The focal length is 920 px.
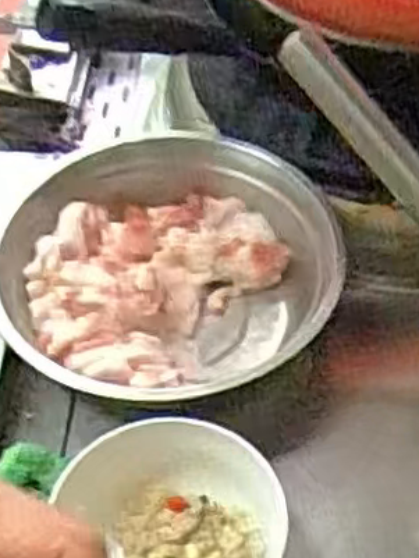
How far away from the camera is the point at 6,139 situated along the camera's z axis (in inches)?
34.98

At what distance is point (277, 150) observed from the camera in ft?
2.734

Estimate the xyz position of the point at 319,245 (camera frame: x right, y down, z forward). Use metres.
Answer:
(0.095, -0.028, 0.799)

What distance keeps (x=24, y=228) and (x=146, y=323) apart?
132 millimetres

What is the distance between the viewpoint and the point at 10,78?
88.0cm

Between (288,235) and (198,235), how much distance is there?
0.078 meters

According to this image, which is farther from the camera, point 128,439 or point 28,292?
point 28,292

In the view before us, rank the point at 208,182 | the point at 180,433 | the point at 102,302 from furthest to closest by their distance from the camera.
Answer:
the point at 208,182 > the point at 102,302 > the point at 180,433

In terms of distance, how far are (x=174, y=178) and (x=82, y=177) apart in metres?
0.080

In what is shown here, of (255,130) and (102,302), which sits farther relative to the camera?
(255,130)

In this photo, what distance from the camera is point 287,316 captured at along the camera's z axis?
76.7 centimetres

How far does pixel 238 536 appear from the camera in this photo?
62.1 cm

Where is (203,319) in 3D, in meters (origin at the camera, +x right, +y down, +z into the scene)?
(-0.005, 0.035, 0.782)

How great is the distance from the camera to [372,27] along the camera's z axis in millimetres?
706

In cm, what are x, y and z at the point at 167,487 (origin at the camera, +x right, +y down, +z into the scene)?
(-3.0, 14.7, 64.1)

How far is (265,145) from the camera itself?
2.772ft

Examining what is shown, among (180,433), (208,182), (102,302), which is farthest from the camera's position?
(208,182)

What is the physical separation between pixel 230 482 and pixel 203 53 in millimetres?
387

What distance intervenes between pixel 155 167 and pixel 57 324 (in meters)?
0.175

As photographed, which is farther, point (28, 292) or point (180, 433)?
point (28, 292)

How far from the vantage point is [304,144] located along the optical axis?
32.11 inches

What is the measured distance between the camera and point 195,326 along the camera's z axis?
0.769m

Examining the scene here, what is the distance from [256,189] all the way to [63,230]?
0.552 ft
